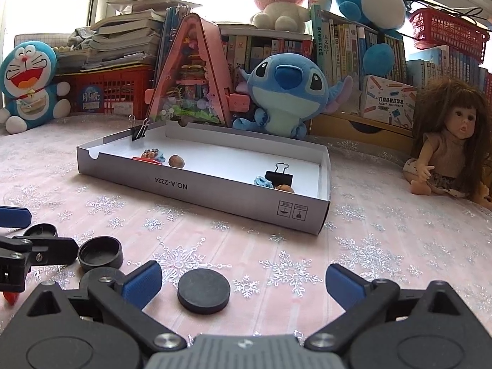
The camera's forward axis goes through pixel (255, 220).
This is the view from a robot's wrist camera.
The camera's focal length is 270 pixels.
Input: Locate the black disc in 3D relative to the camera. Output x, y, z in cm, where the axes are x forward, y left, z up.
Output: 15.5, 2.6, -5.5
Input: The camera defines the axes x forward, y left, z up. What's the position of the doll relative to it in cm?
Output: 37.3, -38.1, 11.0
